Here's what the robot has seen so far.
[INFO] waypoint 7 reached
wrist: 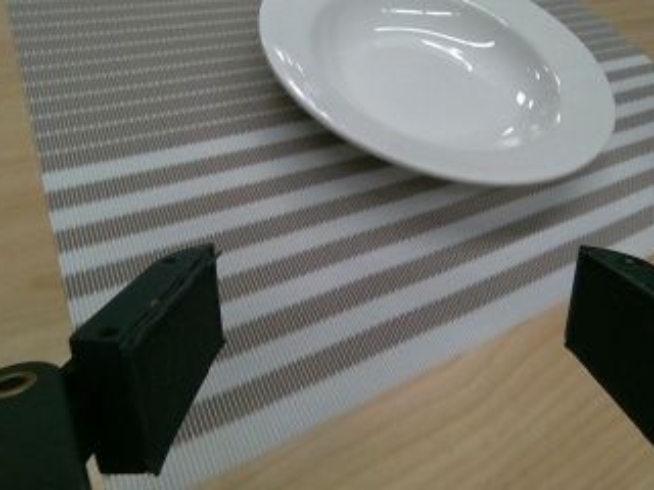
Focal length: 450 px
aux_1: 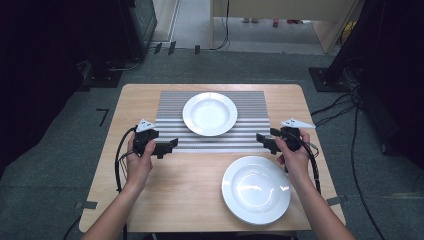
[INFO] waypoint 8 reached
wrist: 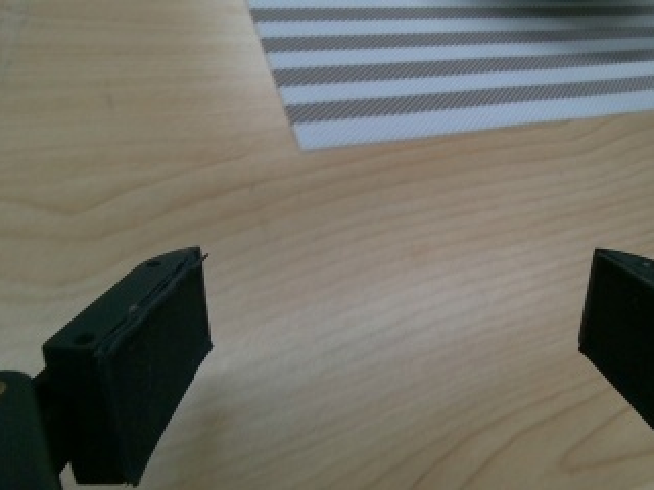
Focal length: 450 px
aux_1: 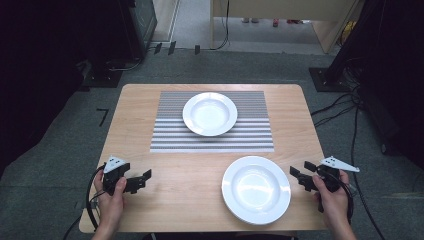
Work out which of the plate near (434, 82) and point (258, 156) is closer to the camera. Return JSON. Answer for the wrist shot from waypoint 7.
{"value": "point (258, 156)"}
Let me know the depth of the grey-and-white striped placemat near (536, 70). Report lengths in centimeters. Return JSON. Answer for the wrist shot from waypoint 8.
{"value_cm": 22.9}
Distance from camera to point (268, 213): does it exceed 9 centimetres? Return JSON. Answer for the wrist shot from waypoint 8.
{"value": true}
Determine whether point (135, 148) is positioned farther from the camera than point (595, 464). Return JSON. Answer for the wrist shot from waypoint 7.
{"value": true}
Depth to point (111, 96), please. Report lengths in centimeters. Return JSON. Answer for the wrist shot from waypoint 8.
{"value_cm": 17.2}
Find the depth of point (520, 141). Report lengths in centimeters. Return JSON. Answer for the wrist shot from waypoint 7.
{"value_cm": 24.0}
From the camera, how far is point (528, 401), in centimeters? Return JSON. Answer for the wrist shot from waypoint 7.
{"value_cm": 18.1}
